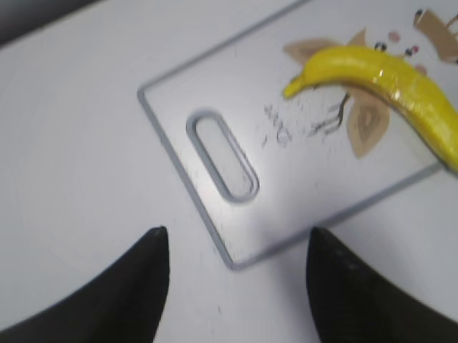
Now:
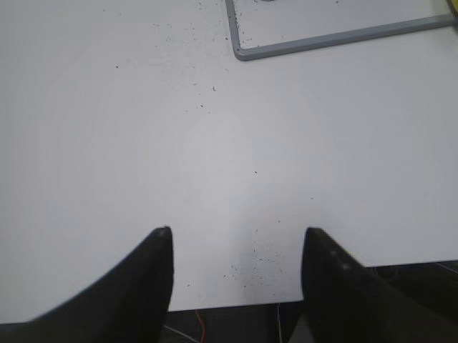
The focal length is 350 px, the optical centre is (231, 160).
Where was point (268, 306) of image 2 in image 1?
out of view
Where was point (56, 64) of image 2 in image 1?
hidden
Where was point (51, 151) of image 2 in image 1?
out of view
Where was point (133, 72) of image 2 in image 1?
hidden
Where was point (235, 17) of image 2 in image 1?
[210, 218]
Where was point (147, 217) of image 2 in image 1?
out of view
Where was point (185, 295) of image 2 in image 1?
out of view
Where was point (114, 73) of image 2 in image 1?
hidden
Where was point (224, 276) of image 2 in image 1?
out of view
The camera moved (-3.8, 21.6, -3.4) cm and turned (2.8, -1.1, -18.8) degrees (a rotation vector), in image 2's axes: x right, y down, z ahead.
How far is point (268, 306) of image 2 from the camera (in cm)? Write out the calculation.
Match in image 1: out of view, so can't triangulate
Depth by eye ~ 35.2 cm
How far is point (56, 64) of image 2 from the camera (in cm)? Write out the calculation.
Match in image 1: hidden, so can't triangulate
Depth by eye ~ 38.0 cm
